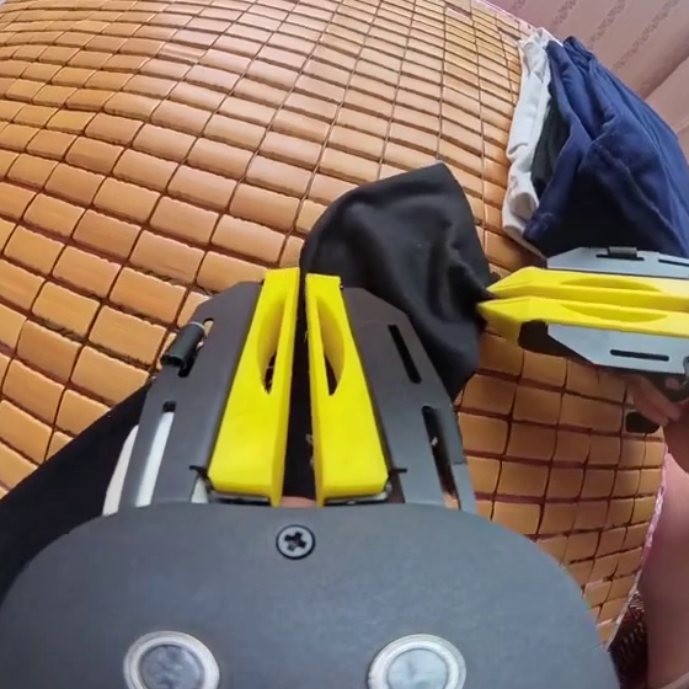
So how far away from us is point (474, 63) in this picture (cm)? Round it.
Approximately 26 cm.
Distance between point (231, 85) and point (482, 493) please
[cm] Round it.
Approximately 30 cm.
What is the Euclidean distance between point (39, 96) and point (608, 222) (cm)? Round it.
Approximately 40 cm.
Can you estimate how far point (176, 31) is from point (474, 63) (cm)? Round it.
Approximately 29 cm.
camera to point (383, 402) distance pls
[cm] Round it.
Approximately 8 cm.
